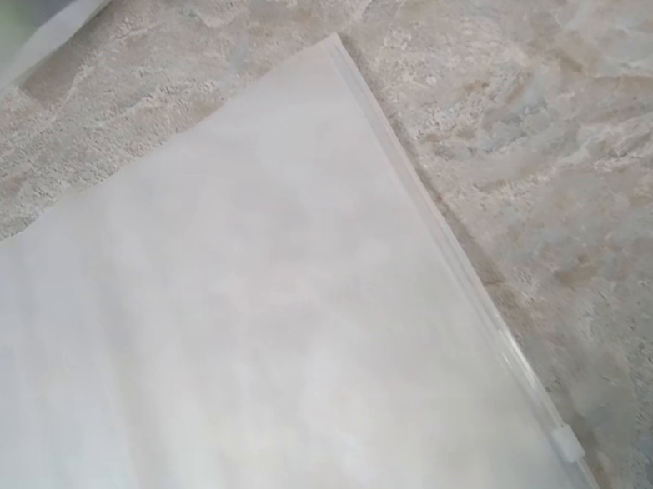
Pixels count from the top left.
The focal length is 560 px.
Let me check the distance from the surface at (379, 391) to the surface at (630, 282).
1: 3.1 in
2: 4.5 in
3: 2.1 in
2
distance camera the surface at (281, 418)
1: 5.0 in
2: 3.6 in
3: 7.0 in
4: 9.9 in
4
How far apart, point to point, are the surface at (123, 21) and the surface at (281, 418)?
1: 4.7 in
2: 22.3 in
3: 10.3 in
3
